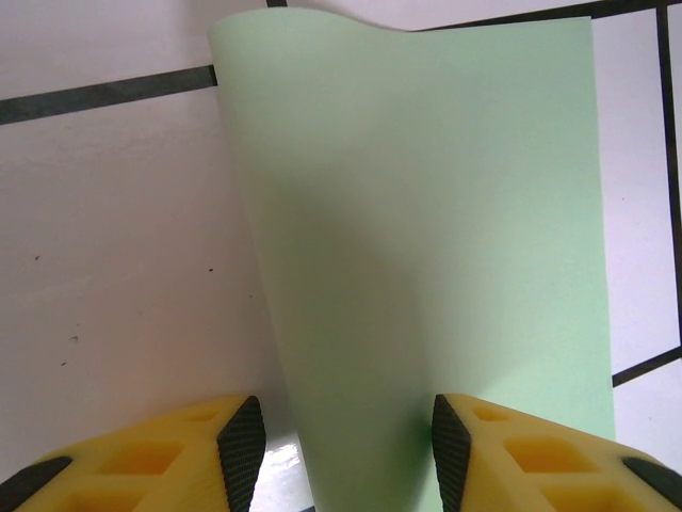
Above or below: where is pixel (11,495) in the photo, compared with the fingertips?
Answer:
below
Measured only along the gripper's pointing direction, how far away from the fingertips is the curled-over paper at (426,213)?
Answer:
2.2cm
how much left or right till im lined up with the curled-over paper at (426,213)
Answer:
right: 1.8cm
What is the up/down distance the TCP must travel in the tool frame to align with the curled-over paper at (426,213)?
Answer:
up: 3.9cm
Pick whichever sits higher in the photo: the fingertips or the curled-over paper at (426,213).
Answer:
the curled-over paper at (426,213)
